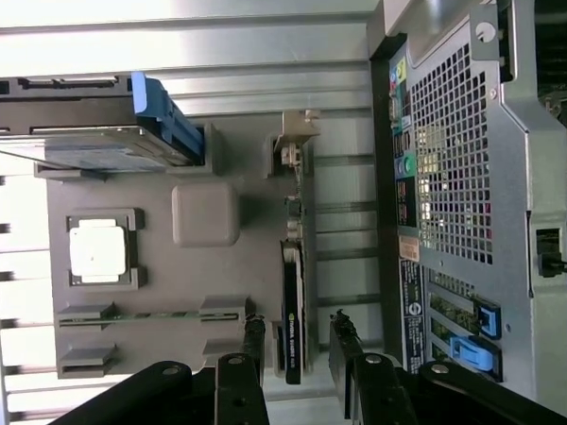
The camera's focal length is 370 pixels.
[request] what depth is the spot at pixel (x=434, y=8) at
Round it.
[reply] 0.25 m
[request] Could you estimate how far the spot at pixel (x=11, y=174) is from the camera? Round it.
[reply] 0.31 m
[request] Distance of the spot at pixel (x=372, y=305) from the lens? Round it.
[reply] 0.32 m
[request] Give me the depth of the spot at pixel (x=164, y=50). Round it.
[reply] 0.31 m
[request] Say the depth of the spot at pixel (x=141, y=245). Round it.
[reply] 0.30 m
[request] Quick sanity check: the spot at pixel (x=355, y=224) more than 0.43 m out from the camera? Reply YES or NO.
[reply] NO
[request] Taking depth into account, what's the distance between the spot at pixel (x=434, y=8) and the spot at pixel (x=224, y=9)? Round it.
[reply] 0.16 m
